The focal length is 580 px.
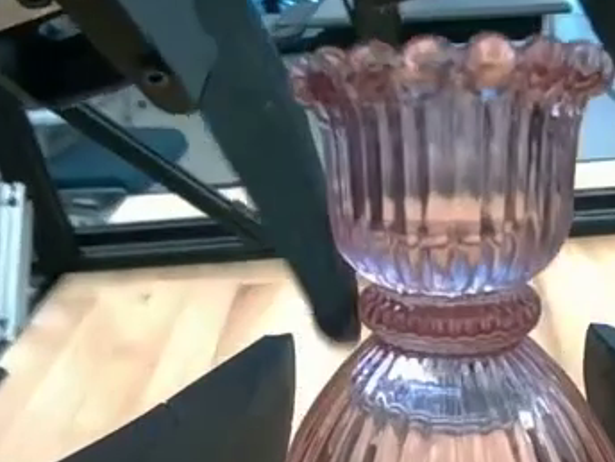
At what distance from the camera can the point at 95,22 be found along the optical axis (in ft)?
0.320

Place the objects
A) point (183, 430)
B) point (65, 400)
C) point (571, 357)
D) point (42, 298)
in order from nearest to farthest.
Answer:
1. point (183, 430)
2. point (571, 357)
3. point (65, 400)
4. point (42, 298)

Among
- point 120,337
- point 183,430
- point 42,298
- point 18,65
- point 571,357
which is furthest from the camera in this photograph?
point 42,298

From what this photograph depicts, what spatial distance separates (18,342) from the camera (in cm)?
55.7

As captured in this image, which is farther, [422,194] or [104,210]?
[104,210]

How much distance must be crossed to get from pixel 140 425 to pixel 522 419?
49mm

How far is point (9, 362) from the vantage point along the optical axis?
1.755 ft

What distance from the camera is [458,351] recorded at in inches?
3.22

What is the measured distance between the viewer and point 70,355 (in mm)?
529

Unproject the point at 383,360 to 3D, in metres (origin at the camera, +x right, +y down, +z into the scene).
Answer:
(0.012, 0.019, 0.085)

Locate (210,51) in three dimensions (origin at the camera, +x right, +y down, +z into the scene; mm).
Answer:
(-15, -28, 94)

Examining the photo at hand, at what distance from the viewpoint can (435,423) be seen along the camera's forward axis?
7.8 centimetres

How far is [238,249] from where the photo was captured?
62.5cm

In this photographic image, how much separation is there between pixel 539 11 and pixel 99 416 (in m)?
0.935

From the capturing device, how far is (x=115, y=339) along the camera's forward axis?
1.773 feet

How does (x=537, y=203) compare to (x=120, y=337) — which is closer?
(x=537, y=203)

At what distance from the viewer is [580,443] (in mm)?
76

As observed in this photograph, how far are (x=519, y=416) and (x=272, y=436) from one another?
0.116ft

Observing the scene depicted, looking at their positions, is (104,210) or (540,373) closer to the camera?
(540,373)

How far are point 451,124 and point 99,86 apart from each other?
3.67 inches

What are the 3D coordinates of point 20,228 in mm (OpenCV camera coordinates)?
(-274, -2, 602)
